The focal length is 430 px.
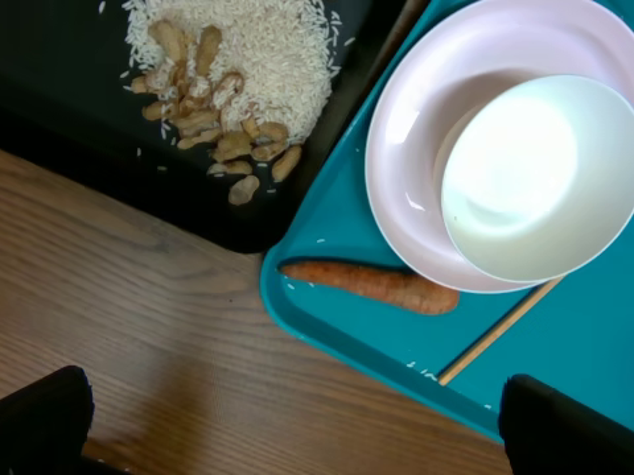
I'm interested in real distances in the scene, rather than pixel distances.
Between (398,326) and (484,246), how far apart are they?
8.8 cm

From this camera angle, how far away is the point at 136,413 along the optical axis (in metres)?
0.335

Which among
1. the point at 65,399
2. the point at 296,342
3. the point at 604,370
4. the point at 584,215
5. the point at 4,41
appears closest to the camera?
the point at 65,399

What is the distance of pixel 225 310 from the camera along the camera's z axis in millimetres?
313

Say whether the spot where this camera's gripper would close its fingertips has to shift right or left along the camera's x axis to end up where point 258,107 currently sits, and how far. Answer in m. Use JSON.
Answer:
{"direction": "left", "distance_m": 0.030}

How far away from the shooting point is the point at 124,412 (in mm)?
333

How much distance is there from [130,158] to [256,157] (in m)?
0.081

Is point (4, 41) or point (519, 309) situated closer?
point (4, 41)

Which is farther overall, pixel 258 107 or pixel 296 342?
pixel 296 342

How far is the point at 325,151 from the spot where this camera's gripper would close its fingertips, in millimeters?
192

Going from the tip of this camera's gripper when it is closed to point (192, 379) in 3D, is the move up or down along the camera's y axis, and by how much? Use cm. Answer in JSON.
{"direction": "down", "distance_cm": 7.7}

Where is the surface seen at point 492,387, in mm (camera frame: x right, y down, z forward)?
(143, 123, 357)

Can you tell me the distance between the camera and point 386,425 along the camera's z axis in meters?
0.362

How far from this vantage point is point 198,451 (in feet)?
1.160

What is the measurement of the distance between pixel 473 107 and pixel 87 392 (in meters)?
0.261

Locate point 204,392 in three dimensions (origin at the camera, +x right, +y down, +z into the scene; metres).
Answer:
(-0.089, 0.122, 0.334)

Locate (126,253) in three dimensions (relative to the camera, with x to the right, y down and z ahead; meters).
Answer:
(-0.132, 0.011, 0.291)

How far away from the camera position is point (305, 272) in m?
0.294

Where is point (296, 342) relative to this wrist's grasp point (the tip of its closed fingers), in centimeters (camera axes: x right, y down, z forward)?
(-1.1, 4.6, 23.2)

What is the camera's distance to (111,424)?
0.336 meters

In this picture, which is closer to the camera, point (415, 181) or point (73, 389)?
point (73, 389)

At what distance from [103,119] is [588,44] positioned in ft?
0.978

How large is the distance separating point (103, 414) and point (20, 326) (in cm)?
9.5

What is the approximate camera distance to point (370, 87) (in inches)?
10.32

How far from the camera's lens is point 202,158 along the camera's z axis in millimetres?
271

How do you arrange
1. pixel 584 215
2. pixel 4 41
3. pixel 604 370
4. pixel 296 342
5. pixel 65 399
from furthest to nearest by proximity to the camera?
1. pixel 604 370
2. pixel 296 342
3. pixel 584 215
4. pixel 4 41
5. pixel 65 399

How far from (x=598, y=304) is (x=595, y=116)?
6.21 inches
